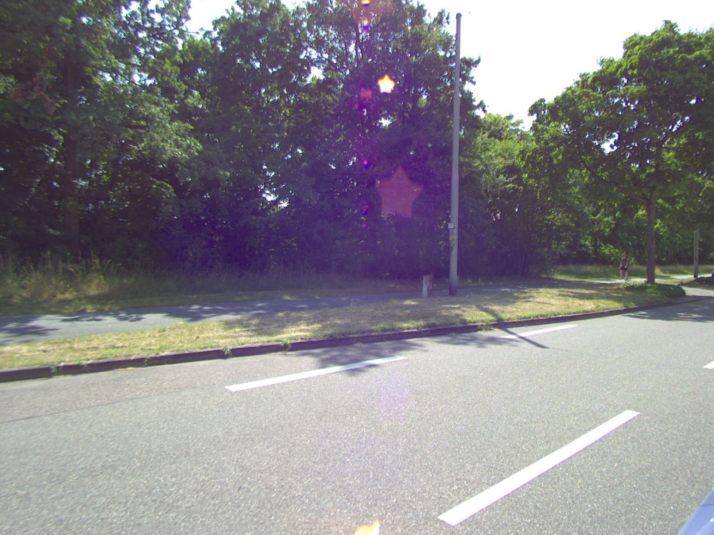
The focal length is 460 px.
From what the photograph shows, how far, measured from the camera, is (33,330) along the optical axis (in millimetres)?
8260

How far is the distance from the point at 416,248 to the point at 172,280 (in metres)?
11.4

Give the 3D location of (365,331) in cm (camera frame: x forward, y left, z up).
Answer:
(891, -17, -120)

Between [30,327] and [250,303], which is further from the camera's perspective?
[250,303]

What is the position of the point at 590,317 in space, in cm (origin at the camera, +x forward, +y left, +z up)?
(1270, -649, -134)

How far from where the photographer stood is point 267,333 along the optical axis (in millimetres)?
8489

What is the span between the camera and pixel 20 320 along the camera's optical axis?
915 centimetres

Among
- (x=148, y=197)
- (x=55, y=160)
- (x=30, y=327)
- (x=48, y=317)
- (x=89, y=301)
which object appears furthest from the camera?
(x=148, y=197)

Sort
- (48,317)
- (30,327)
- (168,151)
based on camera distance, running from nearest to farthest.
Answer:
(30,327) → (48,317) → (168,151)

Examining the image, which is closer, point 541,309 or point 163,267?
point 541,309

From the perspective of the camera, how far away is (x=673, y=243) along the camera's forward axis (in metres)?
62.6

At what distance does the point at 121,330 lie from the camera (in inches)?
324

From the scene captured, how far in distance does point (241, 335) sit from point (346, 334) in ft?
6.30

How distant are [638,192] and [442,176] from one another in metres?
9.01

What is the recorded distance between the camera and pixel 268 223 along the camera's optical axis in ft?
66.6

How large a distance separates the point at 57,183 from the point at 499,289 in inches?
707

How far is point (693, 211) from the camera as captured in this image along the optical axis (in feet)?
102

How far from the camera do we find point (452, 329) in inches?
391

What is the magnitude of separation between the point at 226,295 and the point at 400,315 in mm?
6059

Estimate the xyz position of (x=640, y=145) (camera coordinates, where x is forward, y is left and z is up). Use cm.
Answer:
(1915, -1197, 496)

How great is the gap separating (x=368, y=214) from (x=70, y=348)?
1535 cm

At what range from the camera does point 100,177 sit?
22.5 meters

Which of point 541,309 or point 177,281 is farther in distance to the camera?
point 177,281
